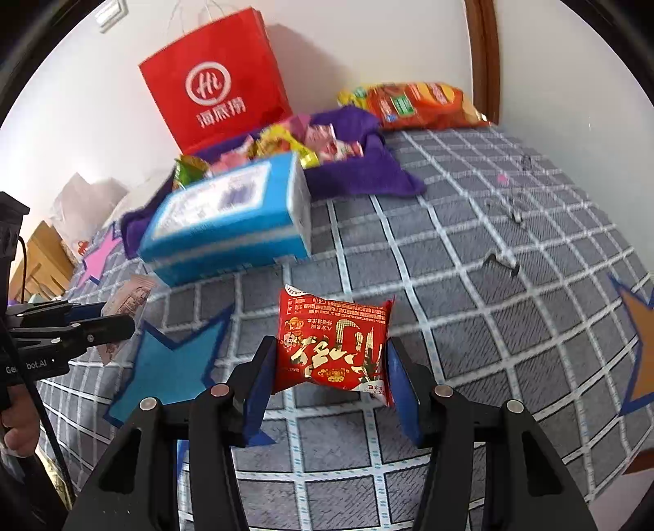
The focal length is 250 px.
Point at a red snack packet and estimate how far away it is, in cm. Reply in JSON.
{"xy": [330, 343], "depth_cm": 10.5}
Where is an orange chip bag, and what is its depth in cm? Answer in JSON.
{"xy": [403, 105], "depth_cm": 30.5}
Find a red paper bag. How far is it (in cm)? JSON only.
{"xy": [214, 83], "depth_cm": 29.7}
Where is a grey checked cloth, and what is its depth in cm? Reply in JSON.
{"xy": [346, 467], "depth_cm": 10.4}
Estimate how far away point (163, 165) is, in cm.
49.0
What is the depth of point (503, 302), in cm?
13.8
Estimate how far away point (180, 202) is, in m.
0.20
